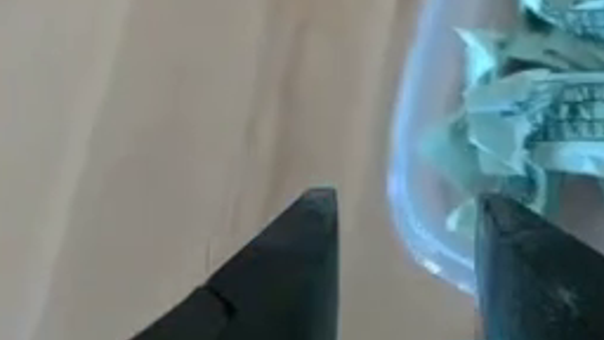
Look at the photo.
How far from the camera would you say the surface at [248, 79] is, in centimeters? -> Around 25.6 cm
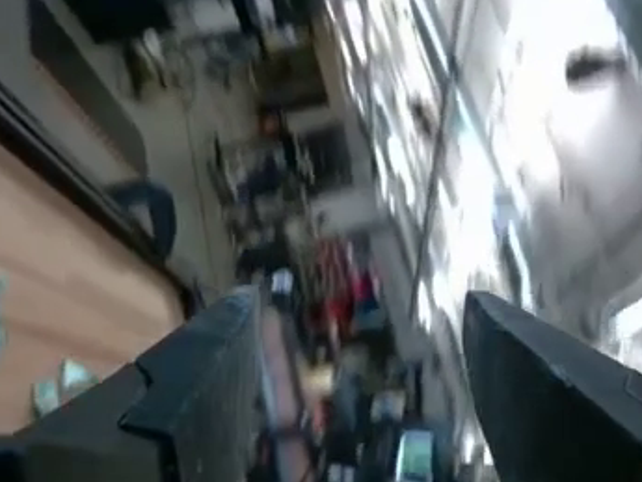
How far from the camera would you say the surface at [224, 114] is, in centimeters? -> Around 519.6 cm
